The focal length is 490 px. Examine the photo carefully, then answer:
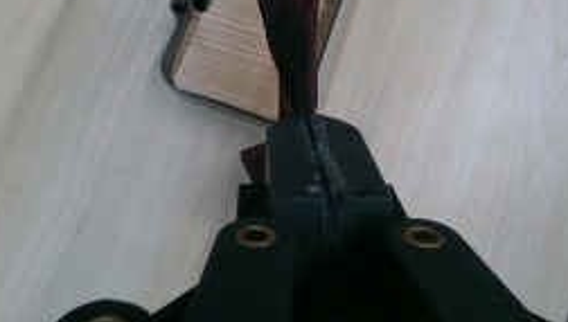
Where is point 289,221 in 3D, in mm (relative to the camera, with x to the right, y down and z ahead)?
(1, 10, 85)

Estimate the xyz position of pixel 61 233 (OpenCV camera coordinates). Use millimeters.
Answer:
(-149, 48, 326)

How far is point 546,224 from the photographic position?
0.334 m

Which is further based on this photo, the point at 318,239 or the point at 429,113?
the point at 429,113

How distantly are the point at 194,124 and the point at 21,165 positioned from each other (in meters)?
0.123

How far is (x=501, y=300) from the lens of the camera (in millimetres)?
63

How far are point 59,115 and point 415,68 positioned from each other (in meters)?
0.251

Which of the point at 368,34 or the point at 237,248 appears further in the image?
the point at 368,34

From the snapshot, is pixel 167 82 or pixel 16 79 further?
pixel 16 79

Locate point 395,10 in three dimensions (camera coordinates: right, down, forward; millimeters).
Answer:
(80, -109, 347)

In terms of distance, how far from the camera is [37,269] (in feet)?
1.061

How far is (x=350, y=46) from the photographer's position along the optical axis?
343mm

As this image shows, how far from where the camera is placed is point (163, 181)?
1.086ft

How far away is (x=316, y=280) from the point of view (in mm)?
86

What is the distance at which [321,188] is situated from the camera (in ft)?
0.293

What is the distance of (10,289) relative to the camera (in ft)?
1.056

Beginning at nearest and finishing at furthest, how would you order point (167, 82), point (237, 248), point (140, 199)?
1. point (237, 248)
2. point (167, 82)
3. point (140, 199)

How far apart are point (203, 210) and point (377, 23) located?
17.9cm

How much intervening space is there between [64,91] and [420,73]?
251mm

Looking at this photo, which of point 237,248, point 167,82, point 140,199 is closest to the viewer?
point 237,248

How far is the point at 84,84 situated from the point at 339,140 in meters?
0.273

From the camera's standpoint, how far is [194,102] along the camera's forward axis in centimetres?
33.7

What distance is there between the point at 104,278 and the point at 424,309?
0.300 meters
